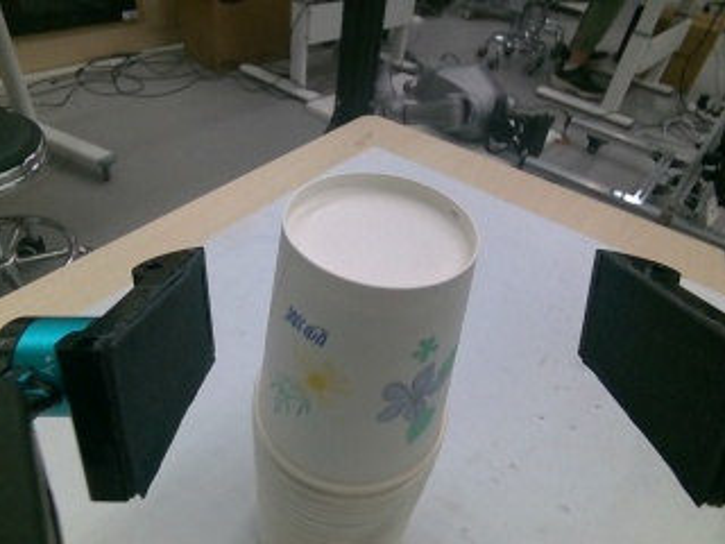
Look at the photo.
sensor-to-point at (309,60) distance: 2.45 m
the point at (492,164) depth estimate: 0.60 m
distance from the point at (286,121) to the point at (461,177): 1.62 m
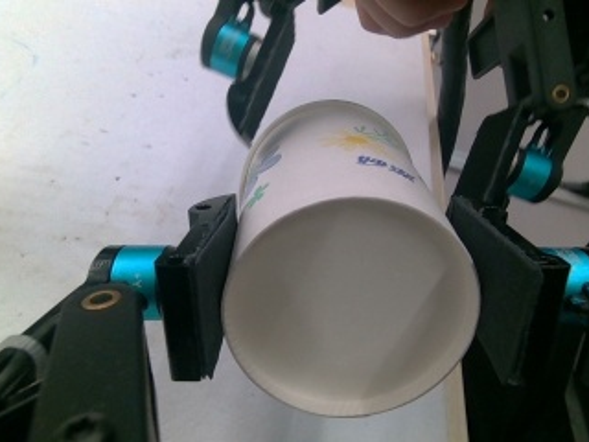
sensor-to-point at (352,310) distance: 0.08 m
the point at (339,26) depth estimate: 0.40 m
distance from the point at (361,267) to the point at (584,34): 0.11 m
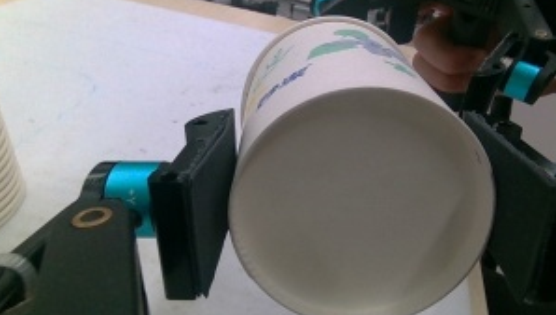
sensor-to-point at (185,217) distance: 0.08 m
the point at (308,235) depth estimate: 0.08 m
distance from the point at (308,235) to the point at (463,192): 0.03 m
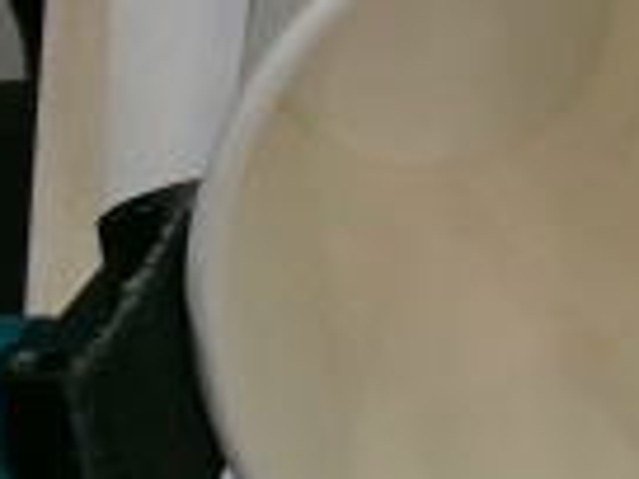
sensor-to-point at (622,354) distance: 0.11 m
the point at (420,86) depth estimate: 0.14 m
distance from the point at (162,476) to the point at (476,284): 0.06 m
